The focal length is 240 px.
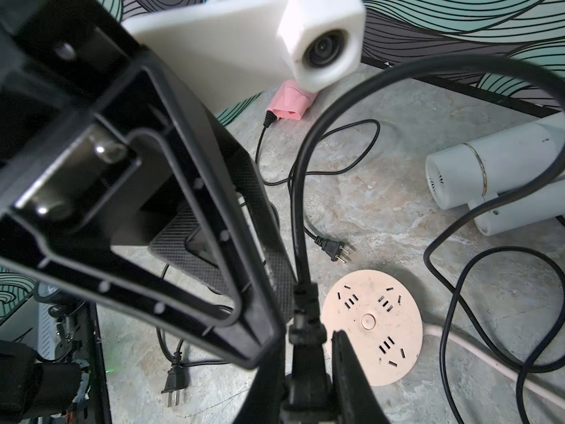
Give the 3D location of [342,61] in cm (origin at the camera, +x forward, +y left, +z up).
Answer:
(10.3, -2.7, 6.2)

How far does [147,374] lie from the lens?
0.380 m

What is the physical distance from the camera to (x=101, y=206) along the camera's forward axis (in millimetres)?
71

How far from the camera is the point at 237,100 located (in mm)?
116

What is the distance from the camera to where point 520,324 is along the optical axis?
21.7 cm

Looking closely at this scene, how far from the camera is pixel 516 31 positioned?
292mm

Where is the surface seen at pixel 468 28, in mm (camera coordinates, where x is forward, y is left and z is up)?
(333, -283, 260)

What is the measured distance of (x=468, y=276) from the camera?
253 millimetres

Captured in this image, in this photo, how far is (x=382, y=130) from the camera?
39.2 cm

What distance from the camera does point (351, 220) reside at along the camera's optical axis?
13.57 inches

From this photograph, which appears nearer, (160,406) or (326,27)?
(326,27)

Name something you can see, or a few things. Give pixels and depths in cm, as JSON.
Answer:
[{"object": "black plug", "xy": [305, 342], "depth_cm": 8.4}]

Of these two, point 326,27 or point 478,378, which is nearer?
point 326,27

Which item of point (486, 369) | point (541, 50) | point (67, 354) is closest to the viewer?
point (486, 369)

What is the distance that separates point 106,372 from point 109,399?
4.2cm

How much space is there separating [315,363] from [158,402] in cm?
38.7

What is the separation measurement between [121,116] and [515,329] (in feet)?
1.118

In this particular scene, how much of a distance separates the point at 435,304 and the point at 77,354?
571mm
